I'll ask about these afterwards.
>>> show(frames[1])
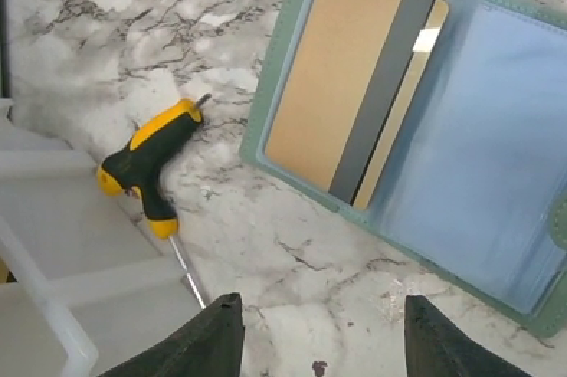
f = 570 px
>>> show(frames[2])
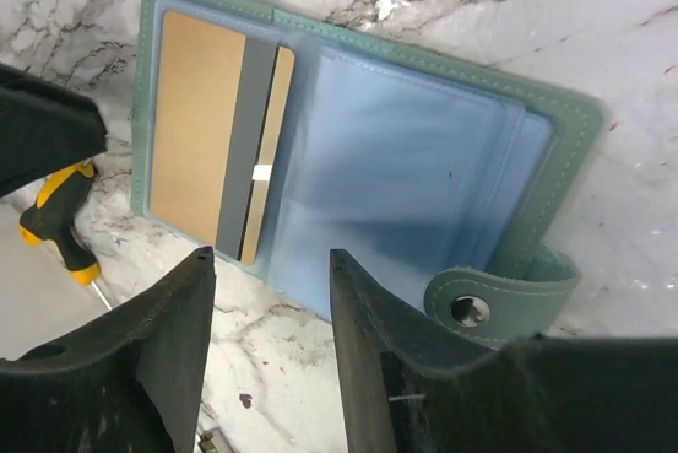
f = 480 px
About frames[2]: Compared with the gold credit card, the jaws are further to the right in the image.
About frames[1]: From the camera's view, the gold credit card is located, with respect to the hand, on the right.
